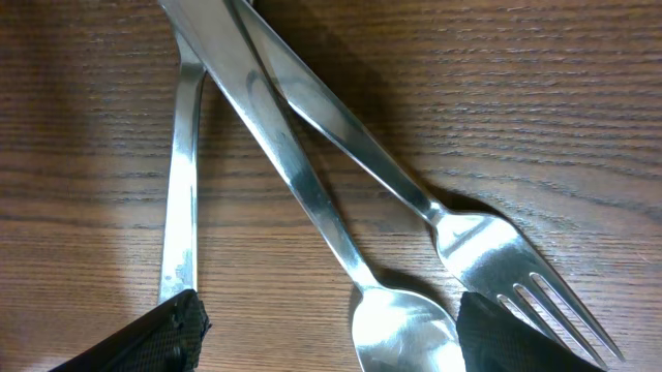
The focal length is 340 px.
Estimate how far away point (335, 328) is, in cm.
13.3
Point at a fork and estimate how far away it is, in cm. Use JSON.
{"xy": [488, 254], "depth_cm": 11.5}
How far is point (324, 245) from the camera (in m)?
0.12
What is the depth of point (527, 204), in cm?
10.9
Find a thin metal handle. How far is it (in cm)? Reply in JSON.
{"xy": [313, 101], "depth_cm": 10.2}
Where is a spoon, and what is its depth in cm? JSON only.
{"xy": [403, 327], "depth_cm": 12.6}
